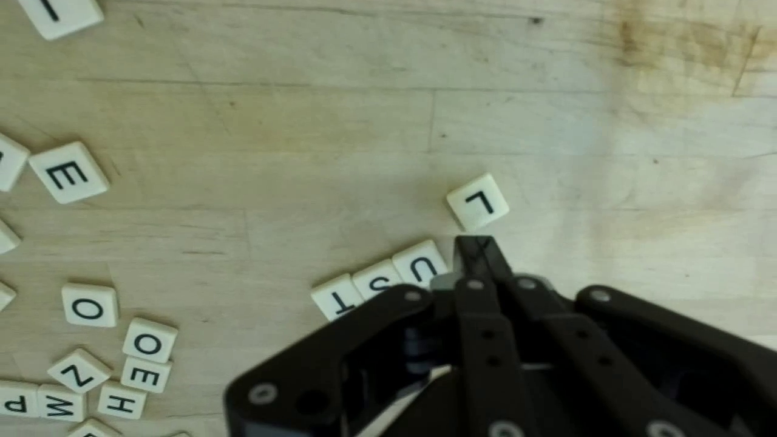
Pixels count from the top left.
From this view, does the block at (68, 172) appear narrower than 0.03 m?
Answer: yes
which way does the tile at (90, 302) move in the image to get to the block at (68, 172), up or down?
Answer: up
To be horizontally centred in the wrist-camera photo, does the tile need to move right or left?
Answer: right
